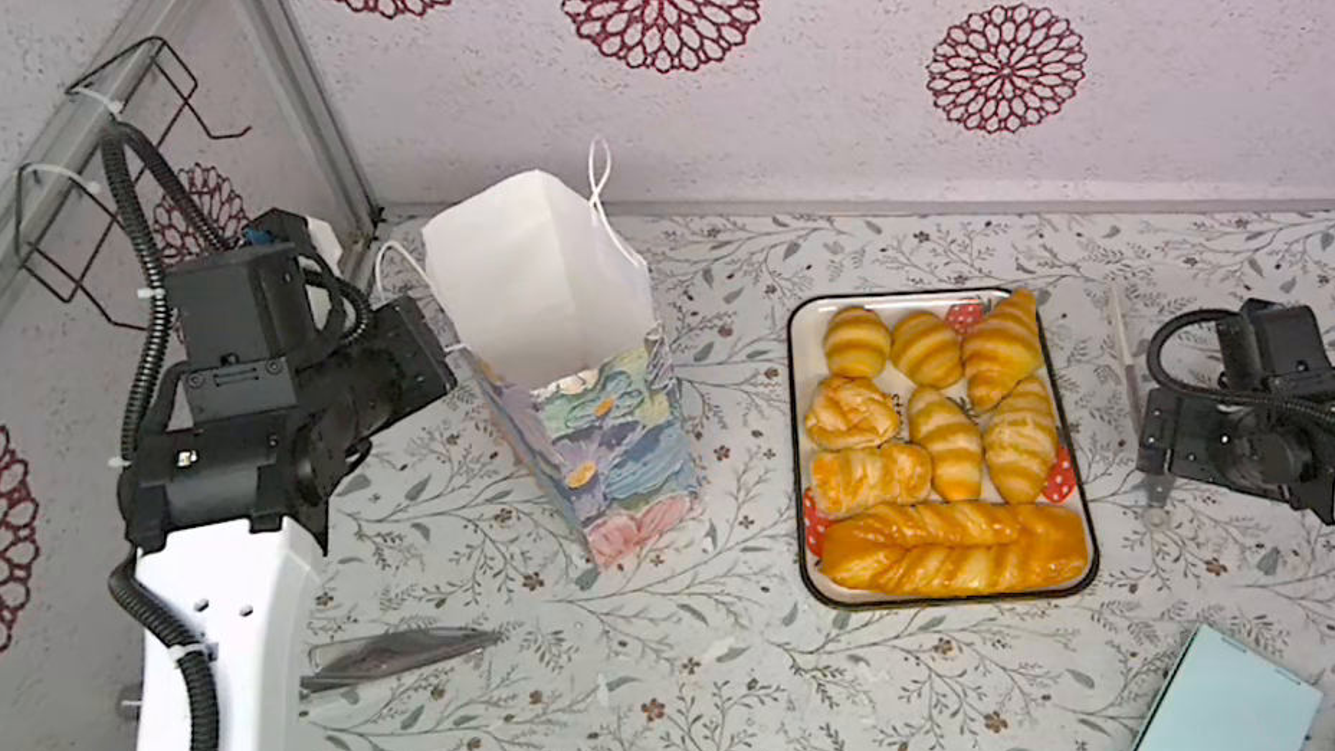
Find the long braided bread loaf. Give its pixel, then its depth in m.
(894, 548), 0.926 m
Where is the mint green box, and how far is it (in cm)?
(1223, 724), 83.7 cm
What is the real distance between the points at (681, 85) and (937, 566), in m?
0.580
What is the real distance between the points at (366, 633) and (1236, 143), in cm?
103.8
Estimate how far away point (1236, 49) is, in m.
1.132
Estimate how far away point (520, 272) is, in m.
0.984
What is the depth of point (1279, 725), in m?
0.837
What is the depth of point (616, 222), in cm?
123.7
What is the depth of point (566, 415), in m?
0.782
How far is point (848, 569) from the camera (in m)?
0.924
